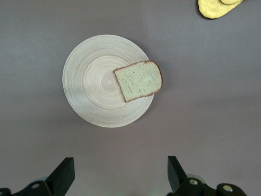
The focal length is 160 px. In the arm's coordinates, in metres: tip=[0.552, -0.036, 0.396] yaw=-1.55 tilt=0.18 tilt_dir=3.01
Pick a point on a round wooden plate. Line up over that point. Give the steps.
Round wooden plate: at (91, 88)
Going straight down, the gripper lands at: (131, 89)
Error right in the image ~ -0.137 m
Error up in the image ~ 0.002 m
Image right, in the arm's axes = (cos(yaw), sin(yaw)) = (cos(-1.55), sin(-1.55)) = (0.021, -1.000)
Image up, in the arm's axes = (-sin(yaw), cos(yaw)) = (1.000, 0.021)
Move = error right * image right + error up * image up = -0.137 * (0.021, -1.000) + 0.002 * (1.000, 0.021) = (-0.001, 0.137) m
Target = tip + move = (0.552, -0.036) + (-0.001, 0.137) = (0.551, 0.101) m
Length of the move = sqrt((-0.001)**2 + 0.137**2) = 0.137 m
Lined up before moving (within 0.02 m)? 0.137 >= 0.02, so no
